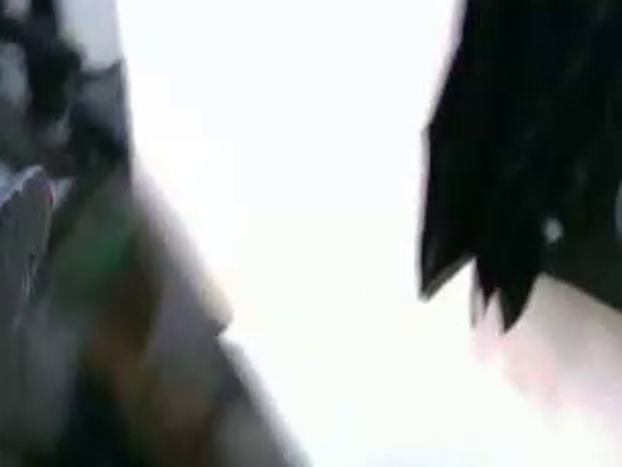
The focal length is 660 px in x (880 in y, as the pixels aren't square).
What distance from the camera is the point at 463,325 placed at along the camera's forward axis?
624mm

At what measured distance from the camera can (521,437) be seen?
24.11 inches

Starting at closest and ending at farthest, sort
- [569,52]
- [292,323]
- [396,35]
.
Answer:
[569,52] → [396,35] → [292,323]

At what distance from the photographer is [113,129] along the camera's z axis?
1.013 m

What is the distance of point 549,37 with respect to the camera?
0.434 meters

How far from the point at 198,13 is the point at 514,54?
413 millimetres

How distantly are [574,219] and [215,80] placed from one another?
42.2 centimetres

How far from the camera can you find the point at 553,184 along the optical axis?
471 millimetres

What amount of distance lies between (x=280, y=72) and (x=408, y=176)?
0.165 metres

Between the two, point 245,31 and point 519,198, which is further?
point 245,31

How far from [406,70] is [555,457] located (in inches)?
11.09

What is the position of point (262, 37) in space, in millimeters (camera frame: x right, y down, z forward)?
(-53, -156, 692)

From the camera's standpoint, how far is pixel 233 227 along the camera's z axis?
2.610ft

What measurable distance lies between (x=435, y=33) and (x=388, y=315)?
0.219 metres

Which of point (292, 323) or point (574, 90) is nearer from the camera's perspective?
point (574, 90)

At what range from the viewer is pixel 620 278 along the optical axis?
48.7 cm

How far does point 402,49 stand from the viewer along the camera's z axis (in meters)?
0.590

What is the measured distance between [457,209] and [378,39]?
158 mm

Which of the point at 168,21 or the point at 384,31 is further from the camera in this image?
the point at 168,21

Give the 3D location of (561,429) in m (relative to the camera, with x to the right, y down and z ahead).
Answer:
(0.210, 0.123, 0.585)

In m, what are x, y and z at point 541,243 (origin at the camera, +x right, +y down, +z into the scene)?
(0.162, 0.005, 0.483)

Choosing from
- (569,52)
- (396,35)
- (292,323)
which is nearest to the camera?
(569,52)

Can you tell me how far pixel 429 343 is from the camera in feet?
2.138
